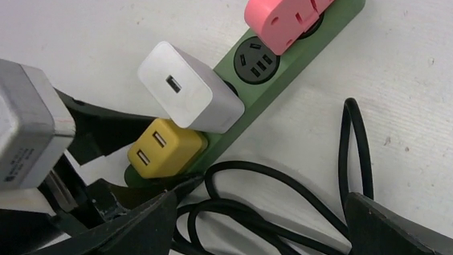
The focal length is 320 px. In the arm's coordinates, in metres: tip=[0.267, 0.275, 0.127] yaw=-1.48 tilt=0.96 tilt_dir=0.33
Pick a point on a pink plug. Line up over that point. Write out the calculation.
Pink plug: pixel (293, 0)
Where the gripper would land: (304, 190)
Error right in the image ~ 0.010 m, after correcting for the viewing angle (in raw pixels, the point is left of the landing spot)
Error up in the image ~ 0.111 m
Image right, in the arm's axes = (cos(yaw), sin(yaw)) = (cos(-1.48), sin(-1.48)) = (0.091, -0.996)
Image up, in the arm's axes = (-sin(yaw), cos(yaw)) = (0.996, 0.091)
Move = error right * image right + error up * image up = 0.010 * (0.091, -0.996) + 0.111 * (0.996, 0.091) = (0.111, 0.000) m
Goal = tip + move = (0.267, 0.275) + (0.111, 0.000) = (0.378, 0.275) m
Length of the move = sqrt(0.111**2 + 0.000**2) = 0.111 m
Already lined up (within 0.02 m)? 0.111 >= 0.02, so no
